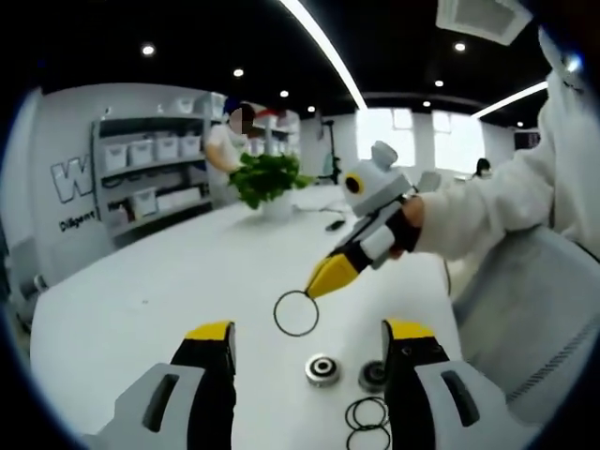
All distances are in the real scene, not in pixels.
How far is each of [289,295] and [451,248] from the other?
0.289 m

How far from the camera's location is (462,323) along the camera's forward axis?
0.242m

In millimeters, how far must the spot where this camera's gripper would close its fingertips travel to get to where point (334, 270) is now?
70

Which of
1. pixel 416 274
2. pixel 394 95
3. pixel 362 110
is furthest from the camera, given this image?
pixel 362 110

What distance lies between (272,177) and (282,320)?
596 millimetres

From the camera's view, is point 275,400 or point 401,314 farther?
point 401,314

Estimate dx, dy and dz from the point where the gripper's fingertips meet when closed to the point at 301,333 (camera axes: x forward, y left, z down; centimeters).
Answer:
(15.4, 0.9, 9.5)

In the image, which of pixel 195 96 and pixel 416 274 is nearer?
pixel 416 274

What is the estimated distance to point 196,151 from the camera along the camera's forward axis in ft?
6.526

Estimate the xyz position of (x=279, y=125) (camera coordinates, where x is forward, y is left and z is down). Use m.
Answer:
(3.894, 0.555, -2.280)

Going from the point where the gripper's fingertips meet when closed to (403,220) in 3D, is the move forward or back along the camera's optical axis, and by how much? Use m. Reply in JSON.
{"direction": "forward", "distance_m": 0.075}

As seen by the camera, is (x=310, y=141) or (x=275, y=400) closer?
(x=275, y=400)

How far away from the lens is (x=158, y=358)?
7.62 inches

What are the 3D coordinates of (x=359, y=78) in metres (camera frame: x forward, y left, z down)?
(3.265, -1.165, -3.265)

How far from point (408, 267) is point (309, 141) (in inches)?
204.09

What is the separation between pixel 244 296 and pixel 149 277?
1.061ft

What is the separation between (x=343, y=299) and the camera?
340mm

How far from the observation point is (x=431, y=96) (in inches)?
117.81

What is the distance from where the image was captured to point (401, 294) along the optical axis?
0.329m

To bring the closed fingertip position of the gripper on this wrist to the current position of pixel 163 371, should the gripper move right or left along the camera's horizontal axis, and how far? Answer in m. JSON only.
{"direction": "left", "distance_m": 0.058}

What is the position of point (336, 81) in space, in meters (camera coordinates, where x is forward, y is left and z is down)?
(3.443, -0.672, -3.259)

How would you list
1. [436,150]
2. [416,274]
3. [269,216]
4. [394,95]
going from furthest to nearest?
[436,150], [394,95], [269,216], [416,274]

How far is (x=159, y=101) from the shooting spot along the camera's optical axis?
70.60 inches

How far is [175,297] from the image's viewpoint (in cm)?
35.1

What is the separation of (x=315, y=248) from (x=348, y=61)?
3.818m

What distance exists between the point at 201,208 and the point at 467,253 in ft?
10.162

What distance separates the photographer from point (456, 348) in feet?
0.604
